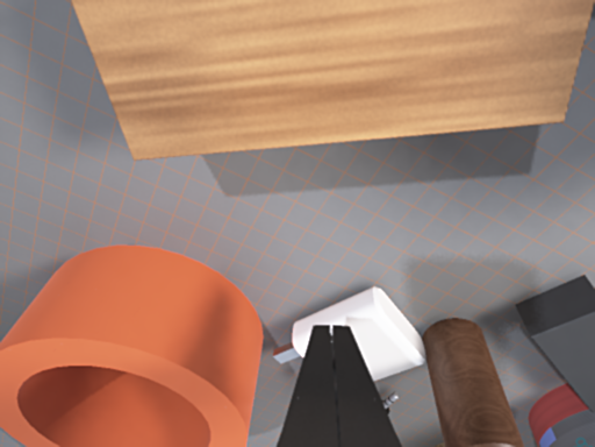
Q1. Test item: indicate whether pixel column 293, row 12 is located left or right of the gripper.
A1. Left.

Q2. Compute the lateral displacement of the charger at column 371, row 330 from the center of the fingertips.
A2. 19 mm right.

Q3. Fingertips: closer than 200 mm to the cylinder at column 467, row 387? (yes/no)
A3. Yes.

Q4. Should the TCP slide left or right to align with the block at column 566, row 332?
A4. Right.

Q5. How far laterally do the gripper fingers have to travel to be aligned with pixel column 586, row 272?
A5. 104 mm right.

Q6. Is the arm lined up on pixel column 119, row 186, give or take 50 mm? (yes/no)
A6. No.

